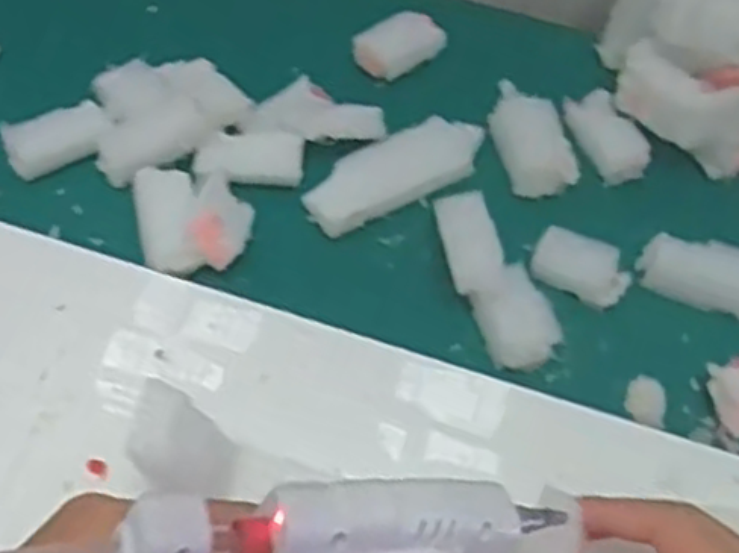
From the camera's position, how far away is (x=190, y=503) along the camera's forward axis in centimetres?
25.2

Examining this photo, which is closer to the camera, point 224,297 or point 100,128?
point 224,297

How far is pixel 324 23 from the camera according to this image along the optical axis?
0.610 metres

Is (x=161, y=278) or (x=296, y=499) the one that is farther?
(x=161, y=278)

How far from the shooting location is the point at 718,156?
55.7 centimetres

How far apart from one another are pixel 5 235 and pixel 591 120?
322mm

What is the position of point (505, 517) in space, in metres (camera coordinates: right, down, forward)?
(0.041, 0.072, 0.301)

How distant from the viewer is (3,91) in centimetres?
54.2

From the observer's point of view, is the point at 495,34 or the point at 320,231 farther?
the point at 495,34

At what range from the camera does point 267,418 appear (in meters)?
0.438

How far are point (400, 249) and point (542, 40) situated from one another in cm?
19.1

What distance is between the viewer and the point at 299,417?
443mm

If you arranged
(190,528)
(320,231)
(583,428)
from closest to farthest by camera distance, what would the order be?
(190,528) < (583,428) < (320,231)

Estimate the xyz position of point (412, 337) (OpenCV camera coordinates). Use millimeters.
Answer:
(21, 29, 487)

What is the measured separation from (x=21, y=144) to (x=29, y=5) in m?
0.121

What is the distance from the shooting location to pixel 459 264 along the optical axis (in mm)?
475

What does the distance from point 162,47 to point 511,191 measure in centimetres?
21.2

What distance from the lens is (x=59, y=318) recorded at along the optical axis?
45.4 cm

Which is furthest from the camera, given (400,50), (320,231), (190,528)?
(400,50)

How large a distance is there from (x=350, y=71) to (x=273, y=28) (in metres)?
0.058

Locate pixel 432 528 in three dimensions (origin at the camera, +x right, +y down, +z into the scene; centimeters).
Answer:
(1.8, 7.1, 28.5)

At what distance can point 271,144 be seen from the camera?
0.524m

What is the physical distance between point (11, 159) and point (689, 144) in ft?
1.172
